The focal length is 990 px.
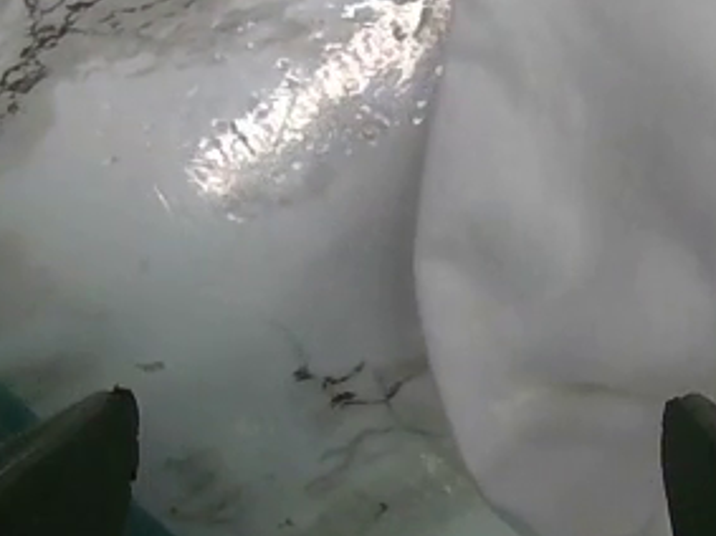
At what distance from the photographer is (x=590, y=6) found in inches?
6.39

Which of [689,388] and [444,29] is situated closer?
[689,388]

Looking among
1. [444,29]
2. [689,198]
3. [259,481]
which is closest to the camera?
[689,198]

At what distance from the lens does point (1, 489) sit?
0.108m

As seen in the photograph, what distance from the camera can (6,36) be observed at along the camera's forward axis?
207 mm

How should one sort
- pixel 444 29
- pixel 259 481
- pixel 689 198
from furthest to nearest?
pixel 259 481
pixel 444 29
pixel 689 198

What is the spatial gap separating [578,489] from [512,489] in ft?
0.039

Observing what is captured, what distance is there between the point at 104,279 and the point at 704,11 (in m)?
0.132

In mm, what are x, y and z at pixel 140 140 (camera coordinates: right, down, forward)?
(-44, -26, 207)

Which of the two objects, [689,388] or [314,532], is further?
[314,532]

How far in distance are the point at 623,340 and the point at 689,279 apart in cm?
1.7

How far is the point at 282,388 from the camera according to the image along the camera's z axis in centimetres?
21.4

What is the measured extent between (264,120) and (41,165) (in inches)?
1.91

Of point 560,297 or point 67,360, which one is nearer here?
point 560,297

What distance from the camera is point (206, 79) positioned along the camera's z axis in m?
0.202

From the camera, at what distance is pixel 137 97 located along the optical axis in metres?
0.205

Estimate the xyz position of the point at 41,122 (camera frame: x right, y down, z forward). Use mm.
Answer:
(-65, -30, 210)

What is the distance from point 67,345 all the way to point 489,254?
9.8cm

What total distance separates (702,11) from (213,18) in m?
0.095

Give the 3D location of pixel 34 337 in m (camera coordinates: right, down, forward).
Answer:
(-0.070, 0.015, 0.221)

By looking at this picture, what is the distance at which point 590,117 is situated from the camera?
0.165m

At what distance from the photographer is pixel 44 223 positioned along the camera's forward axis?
21.5cm

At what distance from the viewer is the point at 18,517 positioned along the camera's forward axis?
112mm
